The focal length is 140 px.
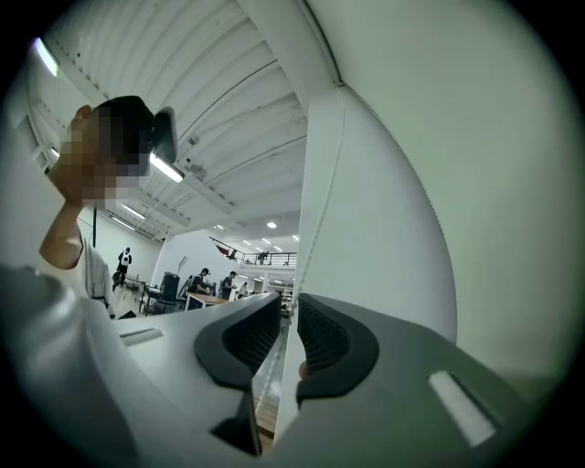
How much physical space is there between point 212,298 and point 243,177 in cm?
264.5

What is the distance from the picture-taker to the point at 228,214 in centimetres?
218.1

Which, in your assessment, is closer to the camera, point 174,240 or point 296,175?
point 296,175

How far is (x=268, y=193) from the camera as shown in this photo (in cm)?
186.4

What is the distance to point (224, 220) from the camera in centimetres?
227.0

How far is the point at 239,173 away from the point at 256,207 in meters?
0.554

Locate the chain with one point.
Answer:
[328, 193]

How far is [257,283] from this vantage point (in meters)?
4.083

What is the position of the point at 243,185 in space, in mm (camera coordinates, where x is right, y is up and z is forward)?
(-673, 605, 1757)

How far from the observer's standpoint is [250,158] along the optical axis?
1365 mm

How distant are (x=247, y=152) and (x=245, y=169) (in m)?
0.249

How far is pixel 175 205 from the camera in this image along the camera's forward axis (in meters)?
2.292

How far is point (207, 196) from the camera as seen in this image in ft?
5.981

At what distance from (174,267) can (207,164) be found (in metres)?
3.270

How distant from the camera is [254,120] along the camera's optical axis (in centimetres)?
99.0

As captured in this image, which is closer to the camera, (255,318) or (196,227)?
(255,318)

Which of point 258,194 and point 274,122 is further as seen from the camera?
point 258,194

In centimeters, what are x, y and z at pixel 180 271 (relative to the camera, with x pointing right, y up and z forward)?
(-313.1, -117.1, 311.2)
